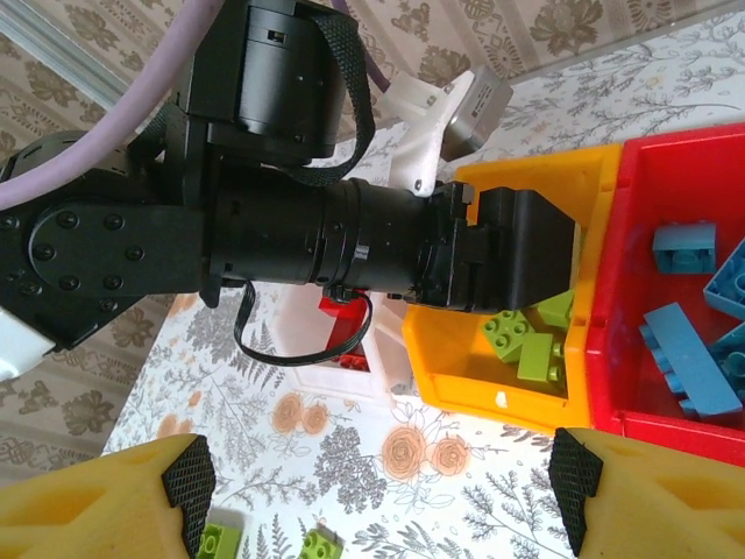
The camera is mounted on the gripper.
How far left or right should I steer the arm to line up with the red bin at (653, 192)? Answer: Close to 174 millimeters to the right.
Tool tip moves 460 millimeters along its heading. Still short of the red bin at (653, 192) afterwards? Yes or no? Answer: no
